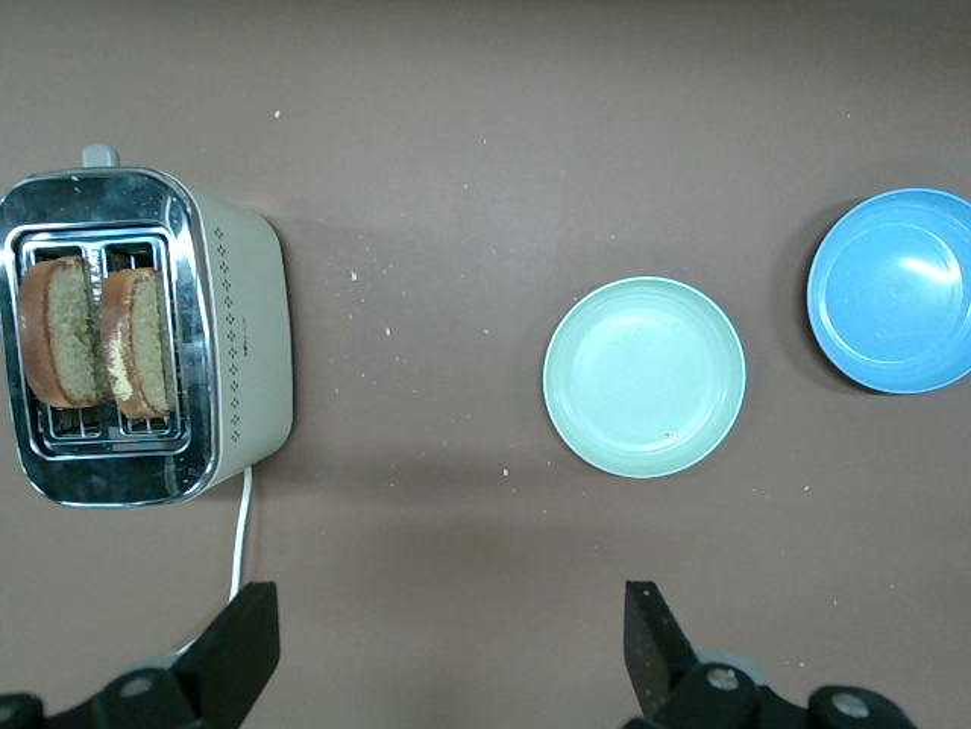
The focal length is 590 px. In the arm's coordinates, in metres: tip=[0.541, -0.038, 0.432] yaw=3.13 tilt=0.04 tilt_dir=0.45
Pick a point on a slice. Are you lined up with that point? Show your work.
Slice: at (55, 310)
Spot straight below the gripper: (496, 386)
Error right in the picture ~ -0.283 m
Error up in the picture ~ 0.084 m
Picture right, in the arm's axes = (cos(yaw), sin(yaw)) = (cos(3.13), sin(3.13)) = (-1.000, 0.012)
Picture up, in the arm's axes = (-sin(yaw), cos(yaw)) = (-0.012, -1.000)
Move = error right * picture right + error up * picture up = -0.283 * (-1.000, 0.012) + 0.084 * (-0.012, -1.000) = (0.282, -0.087) m
Goal = tip + move = (0.541, -0.038) + (0.282, -0.087) = (0.823, -0.125) m
Distance to move = sqrt(0.282**2 + (-0.087)**2) = 0.295 m
Lined up (within 0.02 m)? 0.295 >= 0.02, so no
